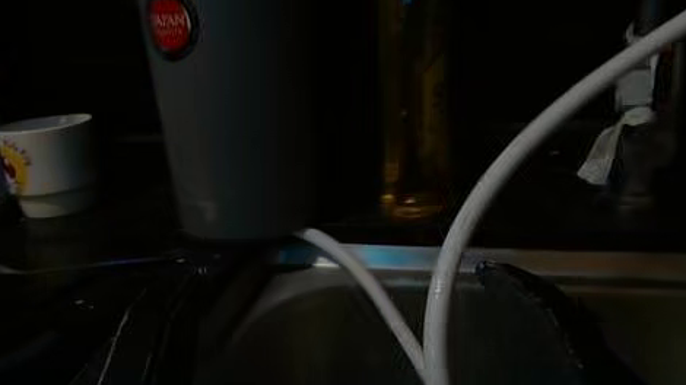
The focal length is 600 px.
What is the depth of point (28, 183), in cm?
51.6
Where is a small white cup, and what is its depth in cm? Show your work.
Location: (44, 162)
Edge pixels: (5, 173), (93, 162)
Size in pixels = sqrt((93 - 5)^2 + (173 - 162)^2) = 89 px
Actual size ≈ 7.4 cm
Depth = focal length * actual size / size in pixels = 600 * 7.4 / 89 = 49.9 cm
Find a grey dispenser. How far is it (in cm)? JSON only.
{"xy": [226, 75], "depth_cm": 39.3}
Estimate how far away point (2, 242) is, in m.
0.48
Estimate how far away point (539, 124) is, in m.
0.30
